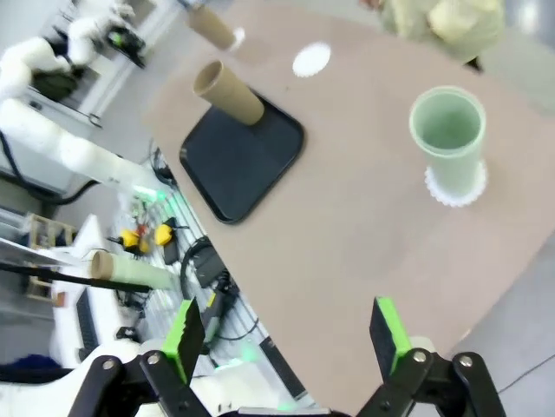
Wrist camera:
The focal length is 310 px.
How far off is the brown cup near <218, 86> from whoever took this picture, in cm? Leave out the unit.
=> 56.3
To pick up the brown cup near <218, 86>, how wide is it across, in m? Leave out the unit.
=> 0.072
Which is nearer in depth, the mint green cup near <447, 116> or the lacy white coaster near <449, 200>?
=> mint green cup
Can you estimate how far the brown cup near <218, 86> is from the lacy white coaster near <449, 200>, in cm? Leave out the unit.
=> 45.8
